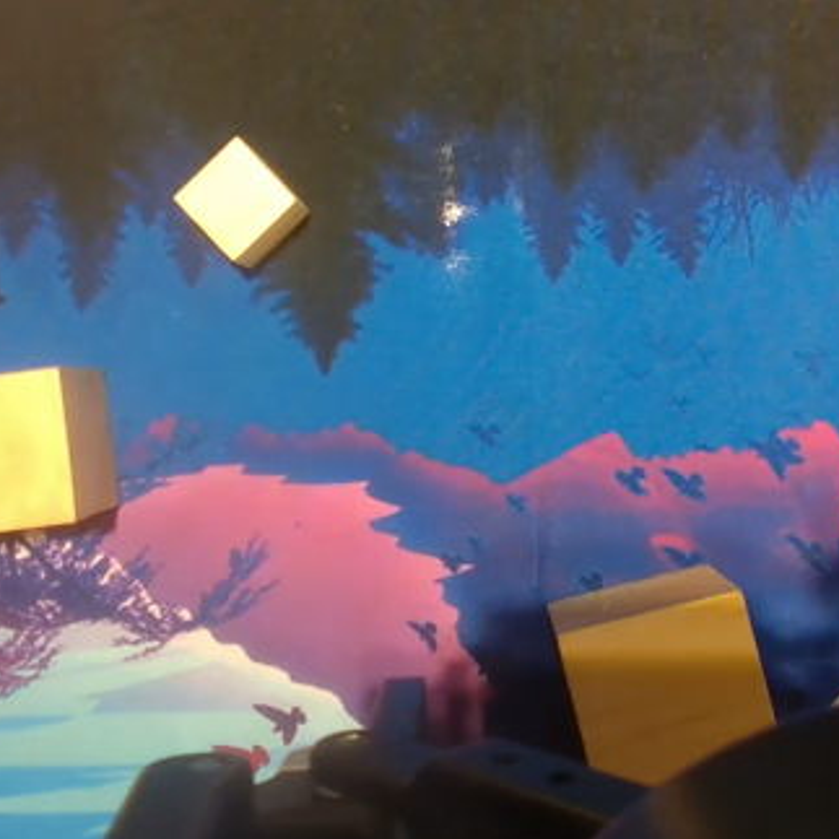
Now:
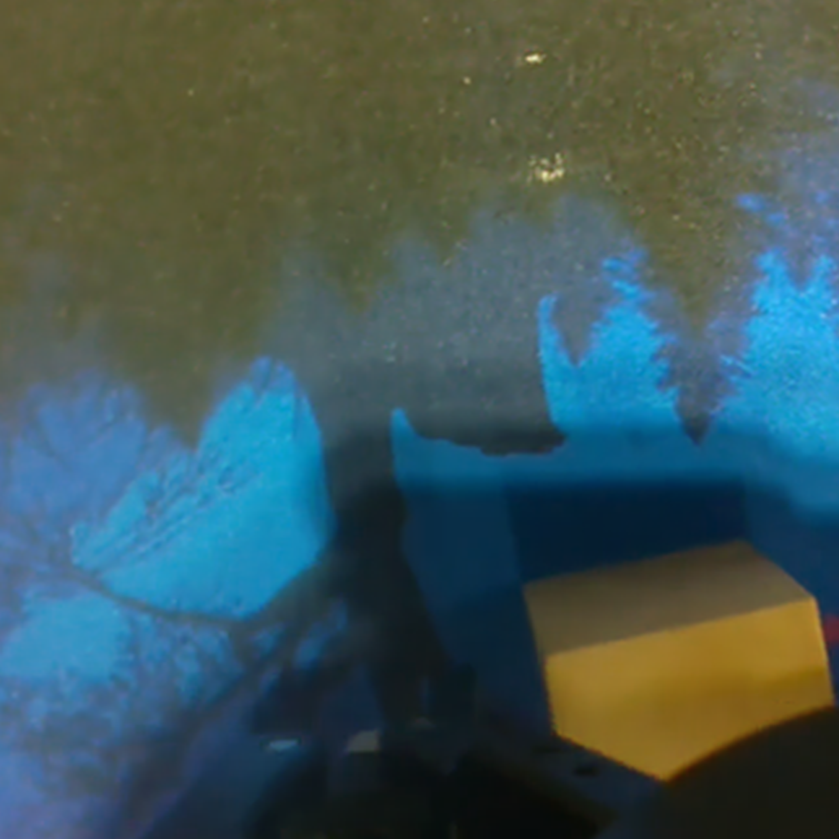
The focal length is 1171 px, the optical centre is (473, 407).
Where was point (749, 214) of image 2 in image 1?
[120, 182]
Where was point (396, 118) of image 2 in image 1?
out of view
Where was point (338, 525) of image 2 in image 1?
out of view
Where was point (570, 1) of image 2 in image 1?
[27, 54]
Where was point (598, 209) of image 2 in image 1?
[35, 171]
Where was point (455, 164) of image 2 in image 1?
out of view
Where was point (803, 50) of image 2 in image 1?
[157, 93]
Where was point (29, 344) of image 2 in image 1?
out of view
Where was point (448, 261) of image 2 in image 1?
out of view
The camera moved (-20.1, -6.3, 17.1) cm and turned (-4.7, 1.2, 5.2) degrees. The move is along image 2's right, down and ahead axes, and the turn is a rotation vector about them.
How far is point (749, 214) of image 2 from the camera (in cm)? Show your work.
Match in image 1: (120, 182)
Lens distortion: small
Without the rotation = (120, 182) rotated by (4.7, -1.2, -5.2) degrees = (62, 114)
Parallax in x = 62 - 749 = -687 px
Pixels from centre = 62 - 473 = -411 px
Depth = (focal length × move right - pixels from centre × move ahead) / parallax = (1171 × (-20.1) - (-411) × 17.1) / (-687) = (-23537.1 - (-7028.1)) / (-687) = -16509 / (-687) = 24.0 cm
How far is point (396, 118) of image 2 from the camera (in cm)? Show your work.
Match in image 1: out of view, so can't triangulate
Depth ≈ 23.9 cm
